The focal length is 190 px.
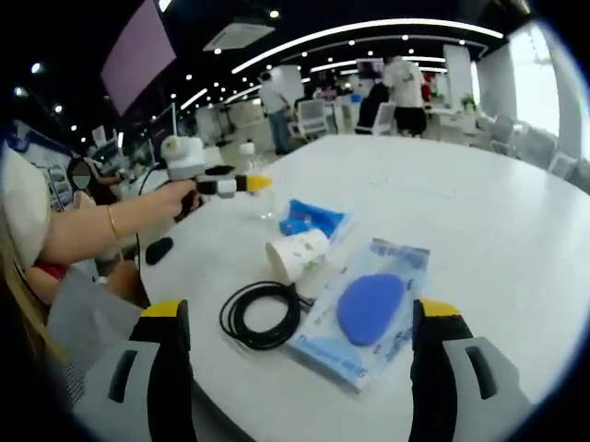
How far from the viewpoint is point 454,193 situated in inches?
15.01

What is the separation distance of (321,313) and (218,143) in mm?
5235

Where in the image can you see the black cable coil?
(261, 314)

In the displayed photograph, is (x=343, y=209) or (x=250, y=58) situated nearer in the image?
(x=343, y=209)

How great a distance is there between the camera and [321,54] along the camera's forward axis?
3.941 metres

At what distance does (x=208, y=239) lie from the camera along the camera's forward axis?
17.10 inches

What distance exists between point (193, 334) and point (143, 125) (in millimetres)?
5055

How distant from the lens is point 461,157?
55.6 centimetres

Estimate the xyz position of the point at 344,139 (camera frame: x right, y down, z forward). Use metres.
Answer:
(0.248, -0.427, 0.991)

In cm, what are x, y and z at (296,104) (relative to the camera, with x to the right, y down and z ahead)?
(-4.0, -172.1, 262.4)

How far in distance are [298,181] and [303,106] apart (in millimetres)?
2446

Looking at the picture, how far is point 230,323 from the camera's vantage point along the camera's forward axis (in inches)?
9.17

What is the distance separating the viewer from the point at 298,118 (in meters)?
2.738

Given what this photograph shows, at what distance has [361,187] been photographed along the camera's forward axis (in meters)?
0.494

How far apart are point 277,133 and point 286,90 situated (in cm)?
89.8

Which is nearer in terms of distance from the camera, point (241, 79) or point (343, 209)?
point (343, 209)

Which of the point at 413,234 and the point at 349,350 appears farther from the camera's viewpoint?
the point at 413,234

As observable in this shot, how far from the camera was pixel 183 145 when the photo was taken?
0.835ft
